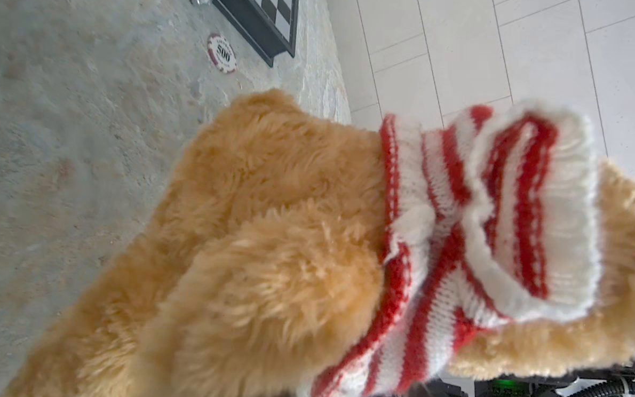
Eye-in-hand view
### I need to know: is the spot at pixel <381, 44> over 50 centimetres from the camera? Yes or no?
Yes.

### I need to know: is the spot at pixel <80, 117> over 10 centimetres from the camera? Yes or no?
Yes.

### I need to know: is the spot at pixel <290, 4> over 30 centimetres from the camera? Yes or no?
Yes.

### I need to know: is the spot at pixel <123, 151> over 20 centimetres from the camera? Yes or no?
Yes.

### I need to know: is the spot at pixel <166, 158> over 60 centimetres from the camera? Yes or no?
No.

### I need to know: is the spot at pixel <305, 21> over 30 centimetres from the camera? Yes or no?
Yes.

